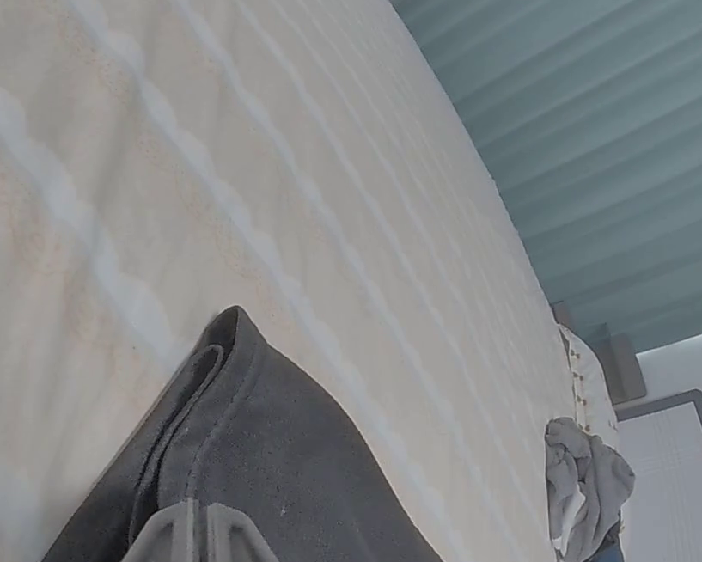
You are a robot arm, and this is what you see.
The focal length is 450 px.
proximity winner the surface at 185,471 vs the surface at 362,46:
the surface at 185,471
camera range to the surface at 542,190:
166 cm
the surface at 551,537 depth estimate:
61 cm
